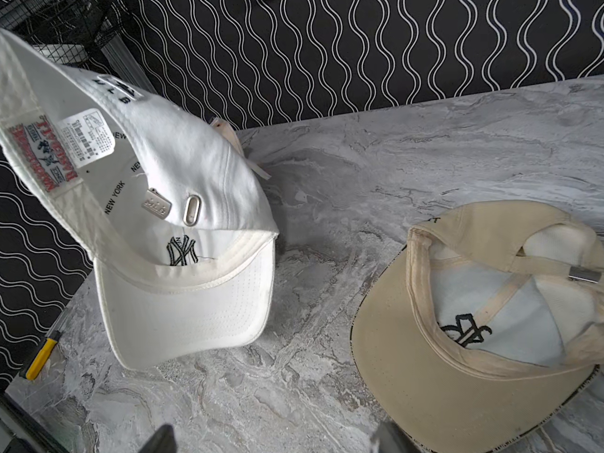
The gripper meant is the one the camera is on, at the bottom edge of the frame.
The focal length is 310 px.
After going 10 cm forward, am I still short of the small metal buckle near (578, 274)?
Yes
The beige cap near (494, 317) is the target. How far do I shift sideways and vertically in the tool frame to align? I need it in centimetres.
Right by 23 cm / down by 11 cm
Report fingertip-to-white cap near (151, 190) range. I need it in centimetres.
23 cm
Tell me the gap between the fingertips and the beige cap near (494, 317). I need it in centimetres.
33 cm
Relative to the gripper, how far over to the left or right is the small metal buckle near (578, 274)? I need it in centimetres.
Right by 28 cm
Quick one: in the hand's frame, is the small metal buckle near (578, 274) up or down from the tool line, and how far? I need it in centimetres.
Down by 5 cm
